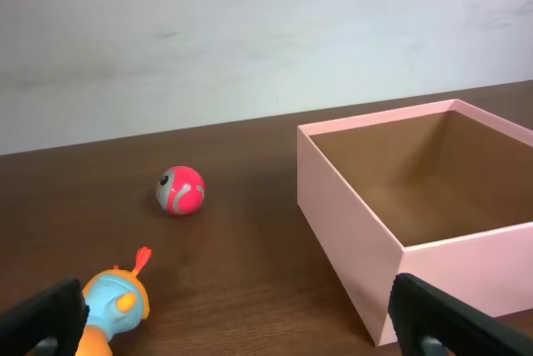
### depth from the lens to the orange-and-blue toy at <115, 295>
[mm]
It's 249 mm away.

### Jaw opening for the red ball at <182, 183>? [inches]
About 2 in, judging by the image.

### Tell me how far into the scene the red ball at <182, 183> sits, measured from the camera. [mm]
Depth: 378 mm.

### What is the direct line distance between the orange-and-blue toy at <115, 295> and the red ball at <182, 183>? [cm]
Looks like 16 cm.

